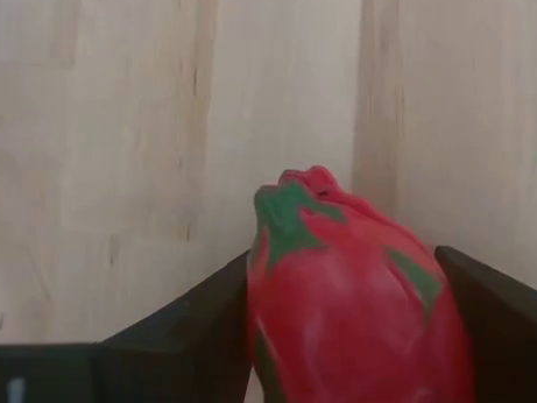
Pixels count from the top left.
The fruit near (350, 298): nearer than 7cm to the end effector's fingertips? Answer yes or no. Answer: yes
